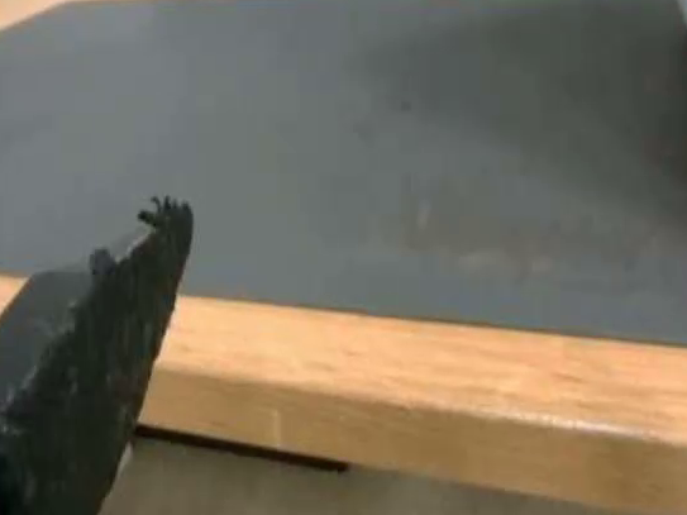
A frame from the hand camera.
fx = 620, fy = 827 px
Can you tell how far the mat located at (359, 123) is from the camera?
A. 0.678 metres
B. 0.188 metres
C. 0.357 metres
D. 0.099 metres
C. 0.357 metres

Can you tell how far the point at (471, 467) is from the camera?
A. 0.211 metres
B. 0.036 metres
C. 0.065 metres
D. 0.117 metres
A. 0.211 metres

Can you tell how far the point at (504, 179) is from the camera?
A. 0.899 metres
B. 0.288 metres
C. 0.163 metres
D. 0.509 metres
B. 0.288 metres

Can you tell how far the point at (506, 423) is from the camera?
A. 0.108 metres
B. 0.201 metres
B. 0.201 metres

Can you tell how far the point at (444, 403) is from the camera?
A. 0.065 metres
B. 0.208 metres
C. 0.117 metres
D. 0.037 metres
B. 0.208 metres

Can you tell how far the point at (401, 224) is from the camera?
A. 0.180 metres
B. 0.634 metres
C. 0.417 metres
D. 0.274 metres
D. 0.274 metres

